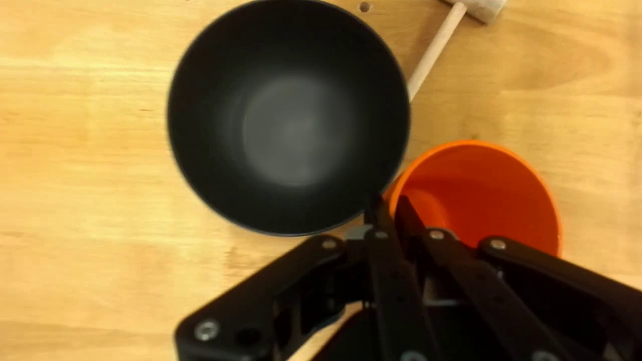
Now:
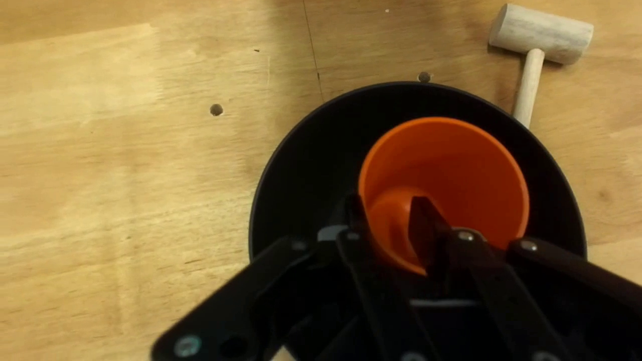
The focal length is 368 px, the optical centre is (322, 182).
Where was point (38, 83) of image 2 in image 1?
out of view
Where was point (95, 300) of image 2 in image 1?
[71, 121]
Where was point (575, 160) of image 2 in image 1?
[463, 105]
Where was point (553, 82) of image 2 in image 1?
[472, 36]
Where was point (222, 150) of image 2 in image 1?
[185, 30]
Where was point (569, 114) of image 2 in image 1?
[473, 67]
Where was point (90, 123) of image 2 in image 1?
out of view
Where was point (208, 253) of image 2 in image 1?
[158, 107]
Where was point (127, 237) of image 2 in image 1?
[101, 80]
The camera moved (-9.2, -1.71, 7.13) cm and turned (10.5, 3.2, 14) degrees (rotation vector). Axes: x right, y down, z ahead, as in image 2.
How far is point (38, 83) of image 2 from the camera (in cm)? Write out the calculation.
Match in image 1: out of view, so can't triangulate
Depth ≈ 28.7 cm
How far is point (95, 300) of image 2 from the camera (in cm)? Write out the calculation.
Match in image 1: (71, 121)
Lens distortion: small
Corrected for the turn = (71, 121) rotated by (-10.5, -3.2, -14) degrees = (40, 255)
Shift in x = 40 - 95 = -55 px
Pixels from centre = 40 - 322 = -282 px
Depth = (focal length × move right - pixels from centre × move ahead) / shift = (368 × (-9.2) - (-282) × 7.13) / (-55) = (-3385.6 - (-2010.66)) / (-55) = -1374.94 / (-55) = 25.0 cm
